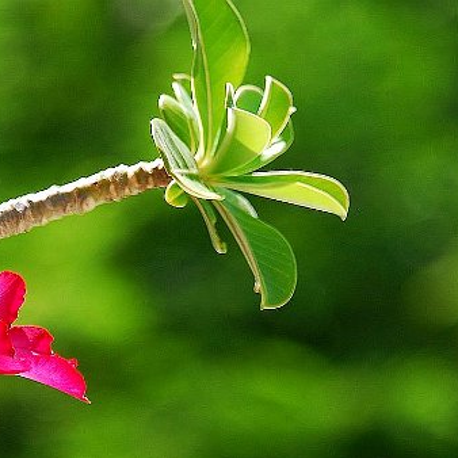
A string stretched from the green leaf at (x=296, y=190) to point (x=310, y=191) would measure 0.4 cm.
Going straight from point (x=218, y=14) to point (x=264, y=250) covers 6.3 cm.
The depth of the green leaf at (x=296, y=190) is 45.3 cm.
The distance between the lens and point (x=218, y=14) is 45.8 cm.
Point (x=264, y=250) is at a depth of 46.1 cm.
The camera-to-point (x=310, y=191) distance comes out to 45.5 cm.
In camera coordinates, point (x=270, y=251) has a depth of 46.1 cm.
